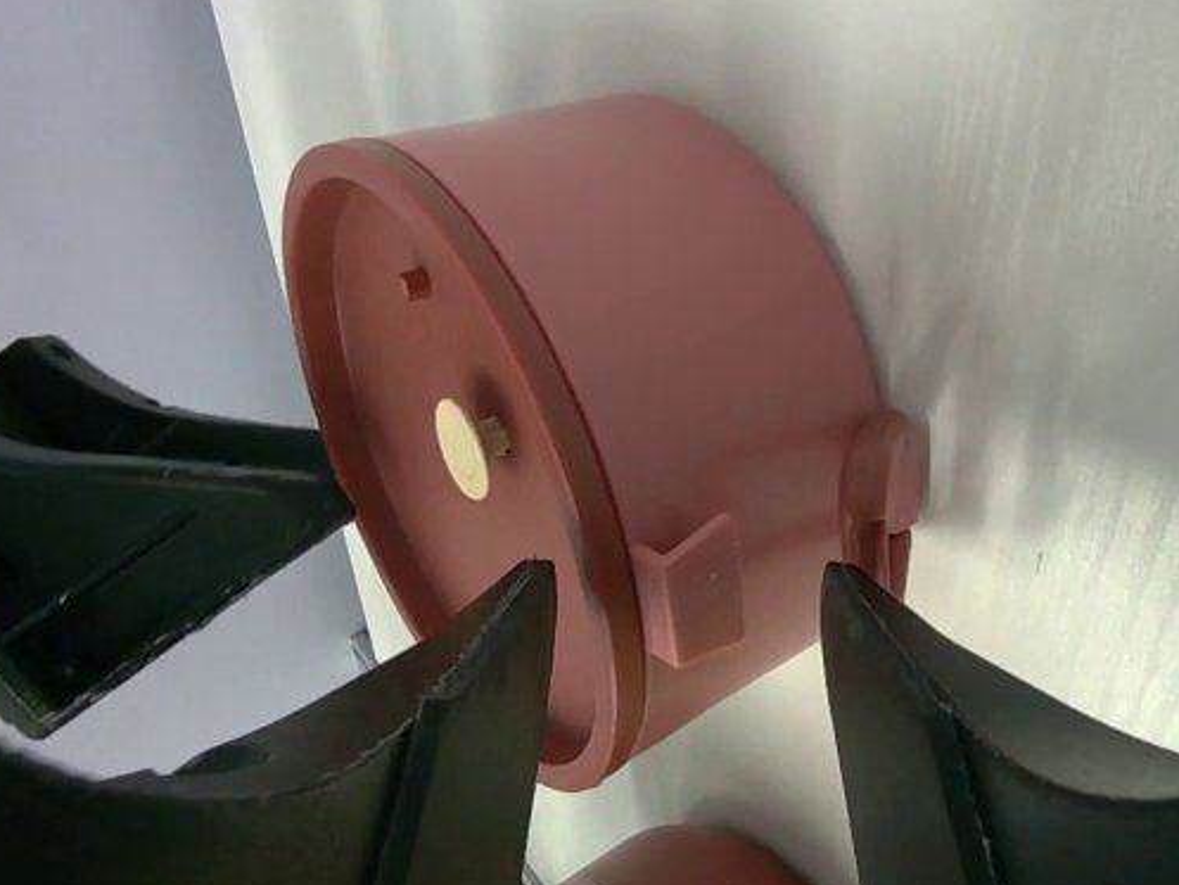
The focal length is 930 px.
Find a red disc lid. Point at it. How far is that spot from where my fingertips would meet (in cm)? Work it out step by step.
Where the fingertips would meet: pixel (686, 575), depth: about 14.9 cm
Red disc lid: pixel (454, 425), depth: about 18.0 cm
Ahead = object depth - fingertip depth = 18.0 - 14.9 = 3.1 cm
Right of the fingertips: about -4.5 cm
Down from the fingertips: about -2.5 cm
Distance = sqrt(ahead^2 + right^2 + down^2) = sqrt(3.1^2 + (-4.5)^2 + (-2.5)^2) = 6.0 cm
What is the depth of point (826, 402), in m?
0.166
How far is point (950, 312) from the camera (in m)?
0.162
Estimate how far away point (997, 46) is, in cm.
13.8
